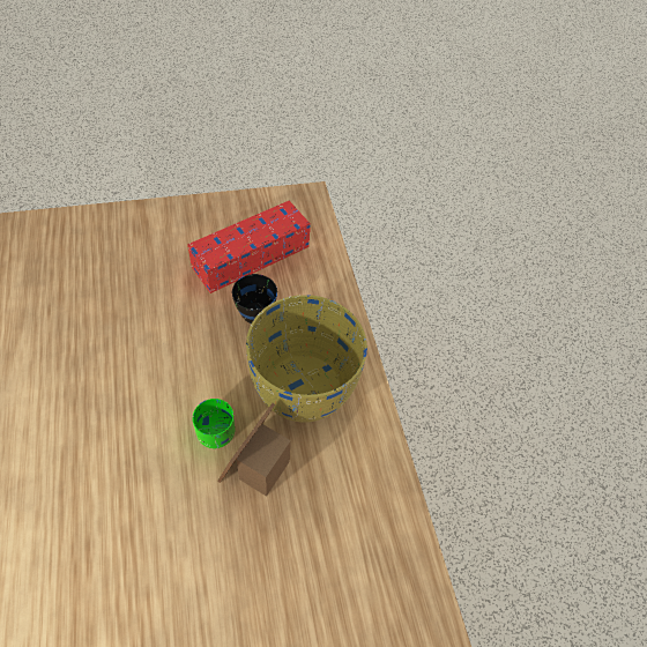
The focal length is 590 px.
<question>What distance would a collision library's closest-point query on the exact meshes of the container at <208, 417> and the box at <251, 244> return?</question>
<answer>~10.5 in.</answer>
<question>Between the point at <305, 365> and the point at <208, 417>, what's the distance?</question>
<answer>~8.0 in.</answer>
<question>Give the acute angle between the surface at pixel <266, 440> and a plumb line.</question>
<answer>~90 degrees.</answer>
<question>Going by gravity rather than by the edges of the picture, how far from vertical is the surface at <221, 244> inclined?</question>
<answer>~90 degrees.</answer>
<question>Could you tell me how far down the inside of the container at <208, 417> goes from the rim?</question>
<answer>~2.1 in.</answer>
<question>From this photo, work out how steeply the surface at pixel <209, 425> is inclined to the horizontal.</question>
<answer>~0 degrees.</answer>
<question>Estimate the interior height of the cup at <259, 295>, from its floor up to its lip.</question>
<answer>~2.7 in.</answer>
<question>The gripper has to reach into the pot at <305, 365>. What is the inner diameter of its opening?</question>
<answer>~7.5 in.</answer>
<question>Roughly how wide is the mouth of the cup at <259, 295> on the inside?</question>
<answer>~3.3 in.</answer>
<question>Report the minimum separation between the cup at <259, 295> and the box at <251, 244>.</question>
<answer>~1.9 in.</answer>
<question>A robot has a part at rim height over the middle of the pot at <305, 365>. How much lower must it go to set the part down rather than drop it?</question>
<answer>~5.9 in.</answer>
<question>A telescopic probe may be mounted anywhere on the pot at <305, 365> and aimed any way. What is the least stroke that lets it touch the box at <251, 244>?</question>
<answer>~7.3 in.</answer>
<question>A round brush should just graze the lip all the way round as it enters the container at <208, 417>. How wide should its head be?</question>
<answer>~2.6 in.</answer>
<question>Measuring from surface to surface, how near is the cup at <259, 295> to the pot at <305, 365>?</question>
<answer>~2.1 in.</answer>
